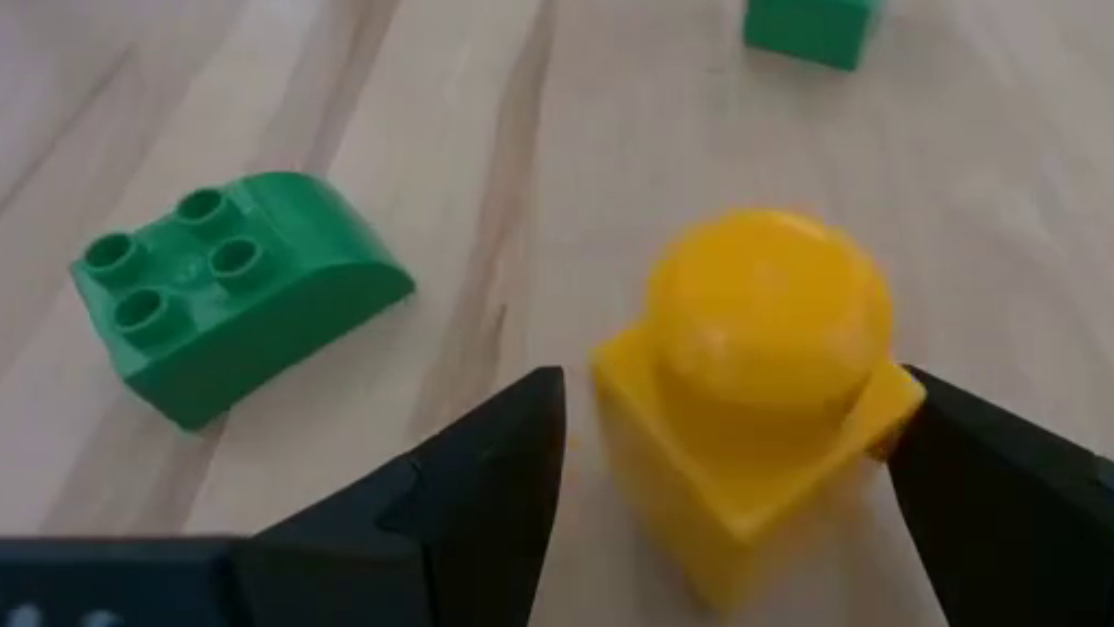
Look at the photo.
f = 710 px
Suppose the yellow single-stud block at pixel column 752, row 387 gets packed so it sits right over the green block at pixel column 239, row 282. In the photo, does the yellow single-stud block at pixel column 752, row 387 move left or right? left
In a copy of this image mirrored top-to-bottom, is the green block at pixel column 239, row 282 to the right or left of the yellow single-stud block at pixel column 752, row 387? left
